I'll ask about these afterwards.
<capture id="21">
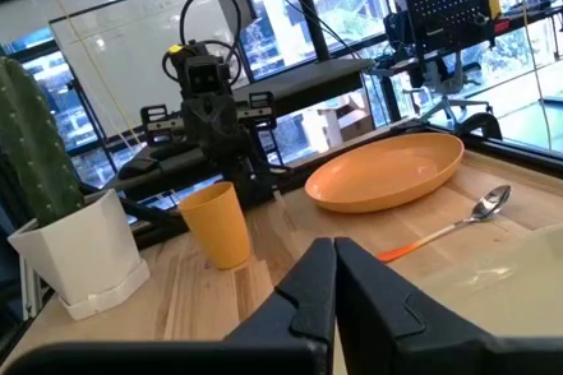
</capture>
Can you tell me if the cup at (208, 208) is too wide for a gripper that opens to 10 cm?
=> no
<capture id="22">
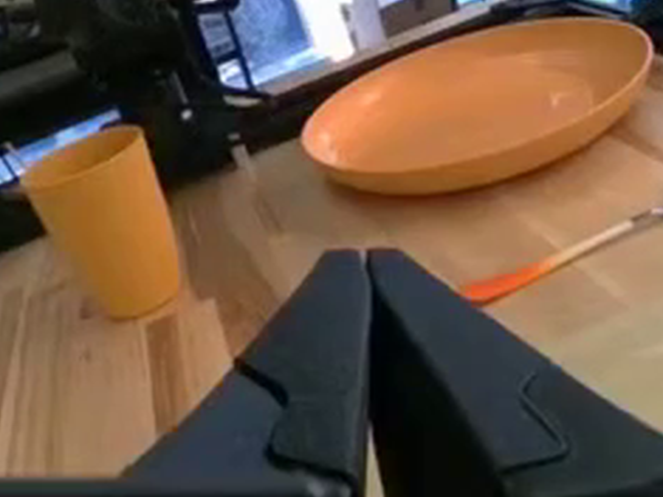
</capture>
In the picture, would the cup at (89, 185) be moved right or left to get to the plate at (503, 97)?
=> right
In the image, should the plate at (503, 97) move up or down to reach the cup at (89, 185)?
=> down
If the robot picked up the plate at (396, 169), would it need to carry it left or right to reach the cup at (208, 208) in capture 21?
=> left
